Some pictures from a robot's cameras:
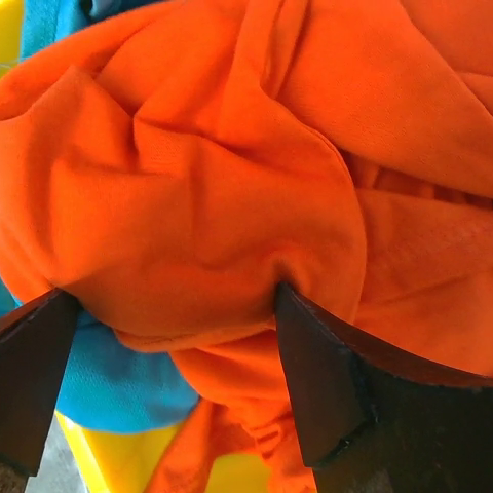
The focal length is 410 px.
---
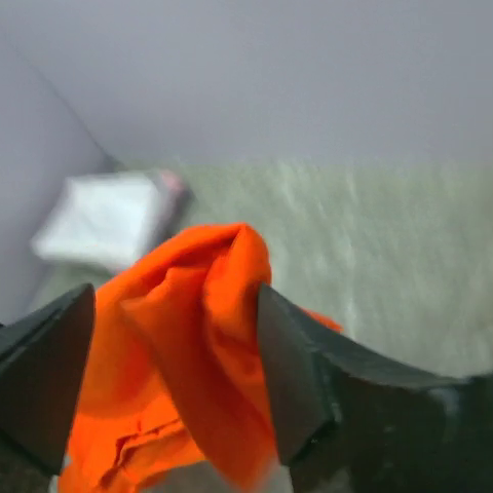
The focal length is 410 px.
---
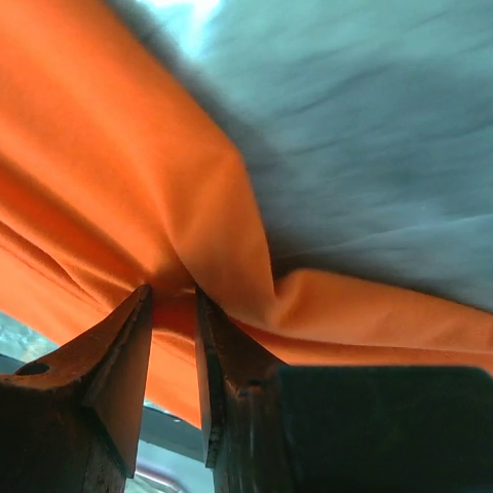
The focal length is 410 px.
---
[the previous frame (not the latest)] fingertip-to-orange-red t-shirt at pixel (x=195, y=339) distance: 21 millimetres.
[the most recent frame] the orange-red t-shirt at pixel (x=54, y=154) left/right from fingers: Left by 33 millimetres.
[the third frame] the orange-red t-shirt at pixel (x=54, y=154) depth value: 117 millimetres.
